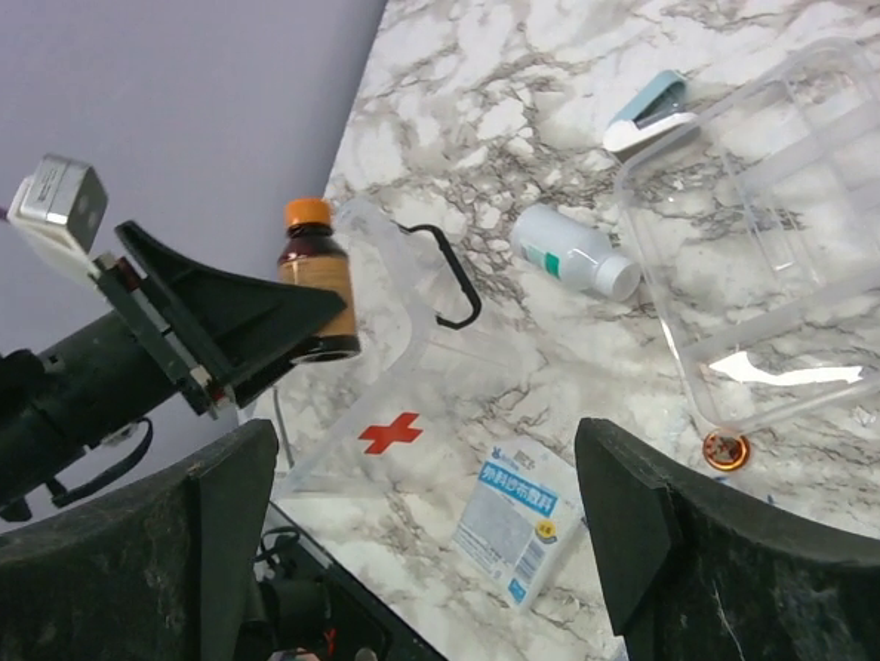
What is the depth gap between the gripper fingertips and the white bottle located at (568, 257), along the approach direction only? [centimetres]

23.1

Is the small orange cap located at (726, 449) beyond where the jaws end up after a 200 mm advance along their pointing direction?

no

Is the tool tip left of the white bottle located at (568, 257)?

yes

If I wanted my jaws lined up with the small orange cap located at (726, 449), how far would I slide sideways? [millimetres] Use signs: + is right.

172

